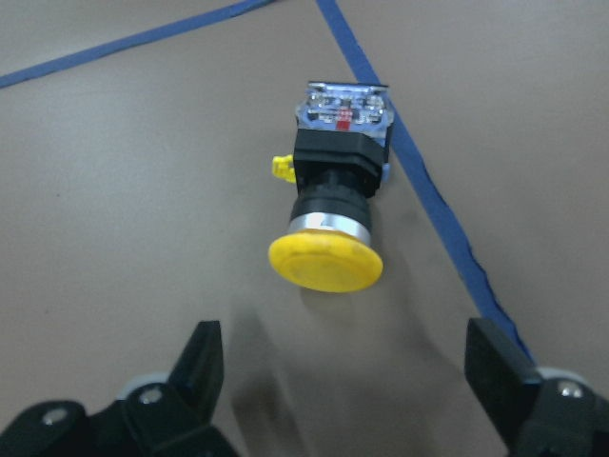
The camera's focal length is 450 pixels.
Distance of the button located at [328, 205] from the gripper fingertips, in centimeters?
4.7 centimeters
